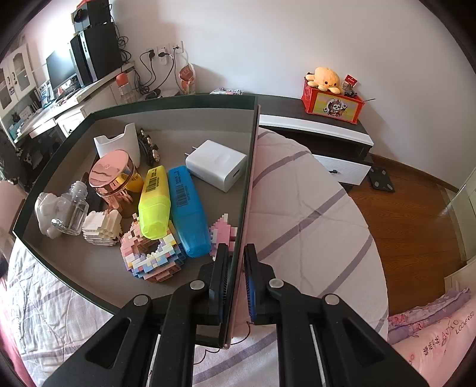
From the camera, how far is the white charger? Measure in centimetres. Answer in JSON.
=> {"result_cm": 16.7}
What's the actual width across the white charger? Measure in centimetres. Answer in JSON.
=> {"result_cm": 5.4}
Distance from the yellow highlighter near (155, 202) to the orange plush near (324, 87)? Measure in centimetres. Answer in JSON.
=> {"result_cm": 96.9}
